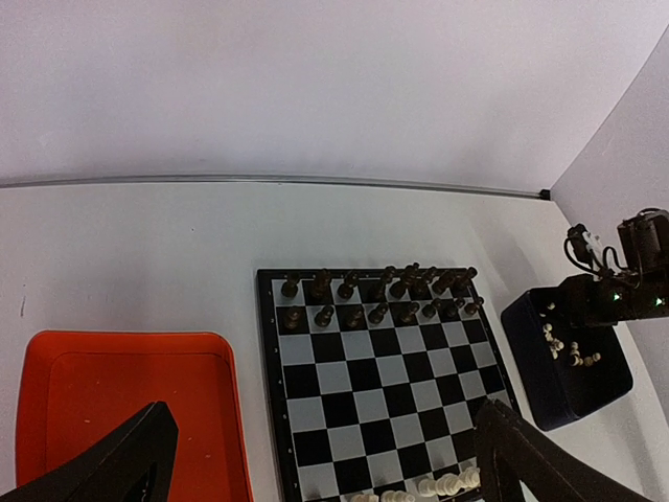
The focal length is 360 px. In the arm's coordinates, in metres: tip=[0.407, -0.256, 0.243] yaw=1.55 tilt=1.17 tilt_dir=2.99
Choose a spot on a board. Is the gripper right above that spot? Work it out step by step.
Board: pixel (374, 403)
Where the gripper would land: (253, 470)
Offset right in the image ≈ 0.115 m
Offset up in the image ≈ 0.072 m
Image right, in the arm's axes = (cos(yaw), sin(yaw)) = (cos(1.55), sin(1.55)) = (0.021, 1.000)
Image up, in the arm's axes = (-sin(yaw), cos(yaw)) = (-1.000, 0.021)
Move = offset right · image right + offset up · image up = 0.115 · (0.021, 1.000) + 0.072 · (-1.000, 0.021) = (-0.070, 0.117) m
New position = tip + move = (0.407, -0.256) + (-0.070, 0.117) = (0.337, -0.139) m
Distance to move = √((-0.070)² + 0.117²) = 0.136 m
Lined up (within 0.02 m)? 0.136 ≥ 0.02, so no
